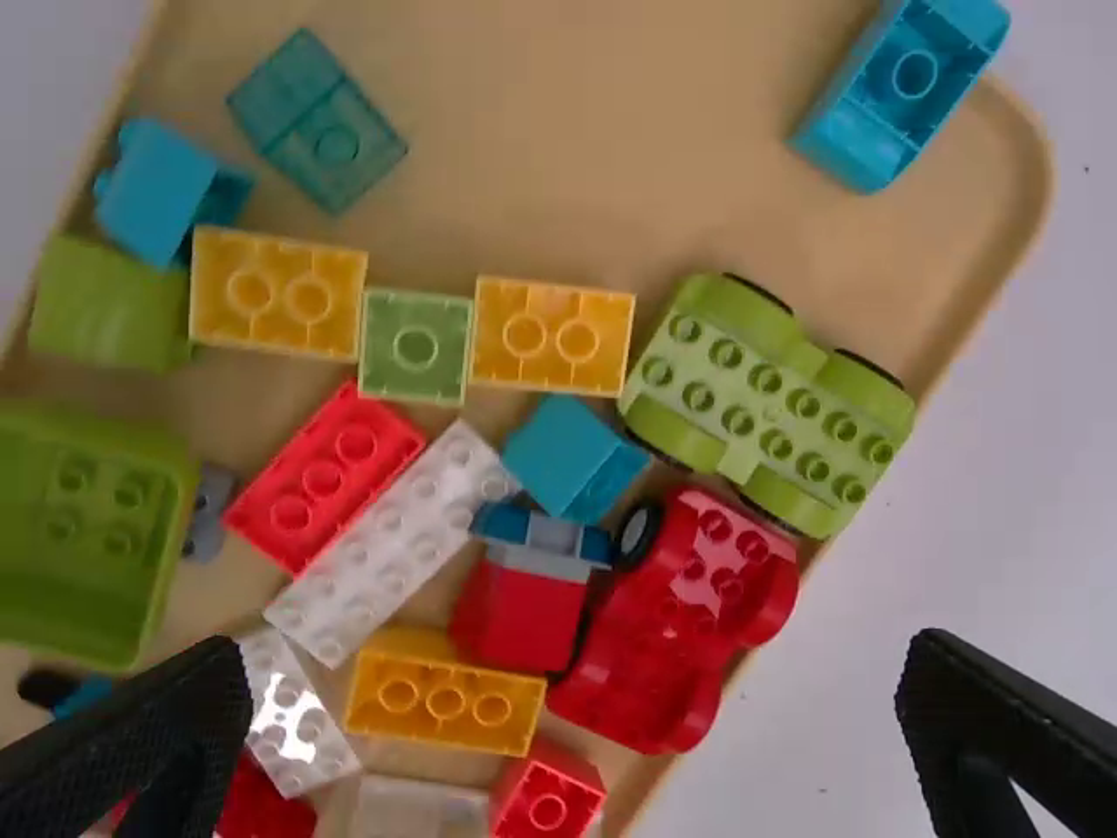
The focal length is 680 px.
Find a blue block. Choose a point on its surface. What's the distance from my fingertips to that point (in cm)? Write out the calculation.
Where the fingertips would meet: pixel (577, 673), depth ≈ 9.5 cm
Blue block: pixel (920, 56), depth ≈ 19.4 cm
Ahead = object depth - fingertip depth = 19.4 - 9.5 = 9.9 cm
Right of the fingertips ≈ 9.9 cm
Down from the fingertips ≈ -14.0 cm
Straight-line distance = √(ahead² + right² + down²) = √(9.9² + 9.9² + (-14.0)²) = 19.8 cm
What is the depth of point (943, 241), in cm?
23.7
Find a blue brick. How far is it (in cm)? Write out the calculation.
Position in the image: (568, 458)
Edges: (525, 424), (617, 499)
Size in the image = √((617 - 525)² + (499 - 424)²) = 119 px
Physical size ≈ 3.8 cm
Distance = focal length · physical size / size in the image = 680 · 3.8 / 119 = 21.7 cm
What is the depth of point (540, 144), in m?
0.22
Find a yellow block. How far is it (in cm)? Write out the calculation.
Position in the image: (266, 292)
Edges: (191, 283), (359, 305)
Size in the image = √((359 - 191)² + (305 - 283)²) = 169 px
Physical size ≈ 4.7 cm
Distance = focal length · physical size / size in the image = 680 · 4.7 / 169 = 18.9 cm
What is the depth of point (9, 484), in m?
0.20
